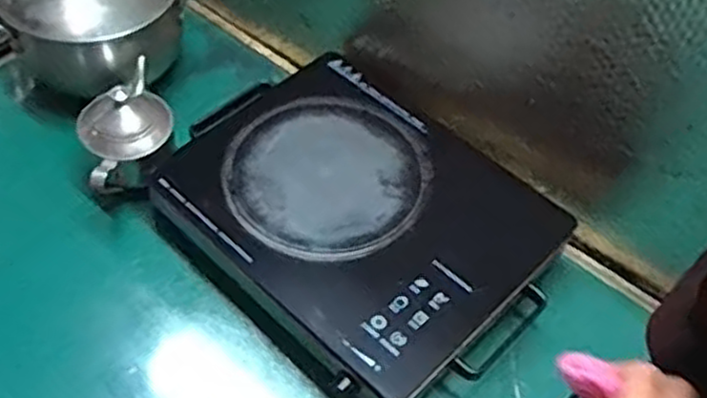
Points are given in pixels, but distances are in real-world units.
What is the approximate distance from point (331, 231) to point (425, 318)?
14.5 centimetres

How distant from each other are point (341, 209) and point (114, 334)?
0.940 feet

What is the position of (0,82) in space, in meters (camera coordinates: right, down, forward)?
(-0.521, -0.171, 1.101)

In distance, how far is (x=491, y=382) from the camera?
2.696 ft

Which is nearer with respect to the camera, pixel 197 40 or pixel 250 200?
pixel 250 200

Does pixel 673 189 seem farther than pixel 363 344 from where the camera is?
Yes

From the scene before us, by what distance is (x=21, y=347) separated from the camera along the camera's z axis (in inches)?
31.80

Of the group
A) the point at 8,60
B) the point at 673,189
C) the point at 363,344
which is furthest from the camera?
the point at 8,60

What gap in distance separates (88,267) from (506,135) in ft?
1.755

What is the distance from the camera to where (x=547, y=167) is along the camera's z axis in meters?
0.941

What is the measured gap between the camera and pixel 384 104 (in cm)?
94.9

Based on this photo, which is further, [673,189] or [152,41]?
[152,41]

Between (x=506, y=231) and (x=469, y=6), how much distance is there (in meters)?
0.396

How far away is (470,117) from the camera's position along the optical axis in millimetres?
970

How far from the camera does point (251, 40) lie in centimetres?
112.9

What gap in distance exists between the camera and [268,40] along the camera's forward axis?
3.611ft

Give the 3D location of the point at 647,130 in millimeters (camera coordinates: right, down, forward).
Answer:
(305, -71, 787)

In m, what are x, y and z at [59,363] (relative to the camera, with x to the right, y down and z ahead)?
(-0.320, 0.179, 0.794)

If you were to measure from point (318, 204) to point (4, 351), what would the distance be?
15.11 inches

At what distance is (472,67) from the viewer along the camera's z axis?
906mm

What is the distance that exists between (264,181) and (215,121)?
0.399 ft

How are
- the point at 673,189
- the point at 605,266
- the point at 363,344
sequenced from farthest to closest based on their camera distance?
the point at 605,266 > the point at 673,189 > the point at 363,344

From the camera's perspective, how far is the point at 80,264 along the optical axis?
863 mm
